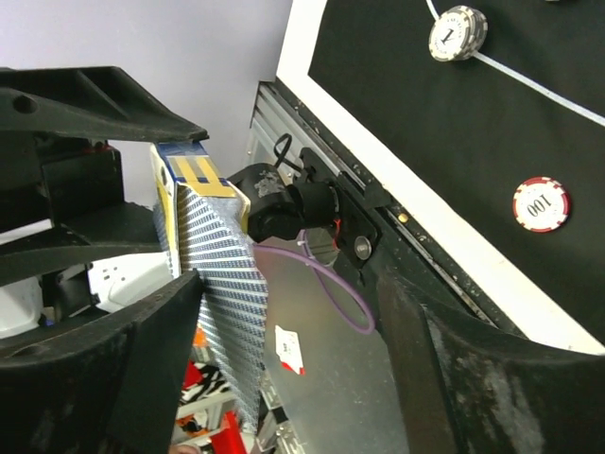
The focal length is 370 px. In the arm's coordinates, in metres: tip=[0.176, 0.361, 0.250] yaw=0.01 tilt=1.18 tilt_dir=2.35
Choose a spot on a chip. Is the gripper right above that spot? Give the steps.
Chip: at (541, 200)
Spot straight below the gripper: (289, 278)
Error right in the picture ≈ -0.020 m (measured in the arm's xy plane; from this camera angle, the point appears right of the landing spot)
Error up in the picture ≈ 0.020 m
Picture right, in the arm's axes = (cos(yaw), sin(yaw)) = (cos(0.01), sin(0.01)) = (1.000, 0.010)
Picture up, in the arm's axes = (-sin(yaw), cos(yaw)) = (-0.010, 1.000)
Move = error right × picture right + error up × picture up = -0.020 × (1.000, 0.010) + 0.020 × (-0.010, 1.000) = (-0.020, 0.020) m
New position = tip + move = (0.176, 0.361) + (-0.020, 0.020) = (0.156, 0.381) m
Distance to move = √((-0.020)² + 0.020²) = 0.028 m
Lined up (within 0.02 m)? 0.028 ≥ 0.02, so no
